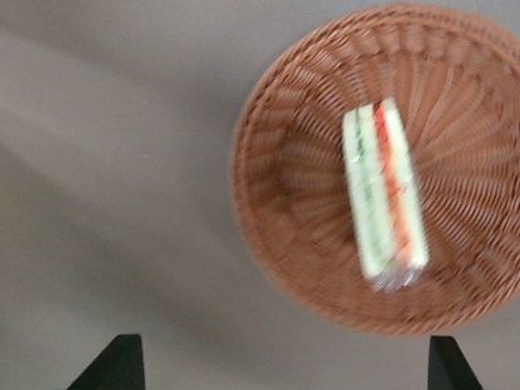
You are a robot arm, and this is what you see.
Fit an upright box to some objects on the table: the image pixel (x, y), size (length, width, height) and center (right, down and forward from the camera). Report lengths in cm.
1. white plastic object: [385, 206], [12.2, 5.3, 13.2], [10.0, -1.0, 39.3] cm

